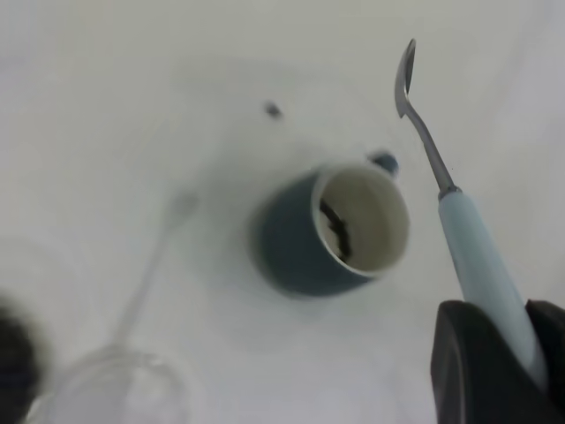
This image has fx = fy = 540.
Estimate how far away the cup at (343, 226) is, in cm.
43.1
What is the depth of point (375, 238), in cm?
41.5
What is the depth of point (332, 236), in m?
0.44
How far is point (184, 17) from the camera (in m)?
0.46
